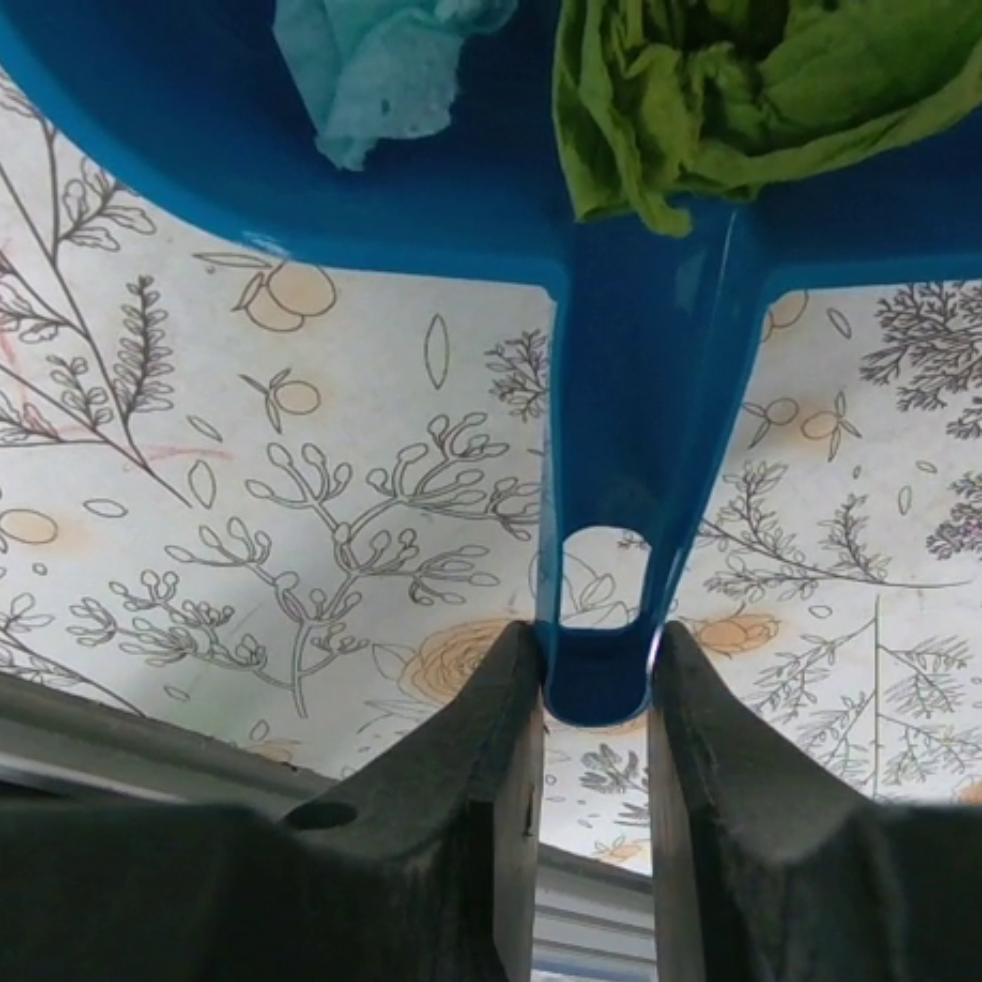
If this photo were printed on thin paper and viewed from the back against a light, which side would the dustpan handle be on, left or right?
Left.
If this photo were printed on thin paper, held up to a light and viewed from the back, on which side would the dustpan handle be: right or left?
Left.
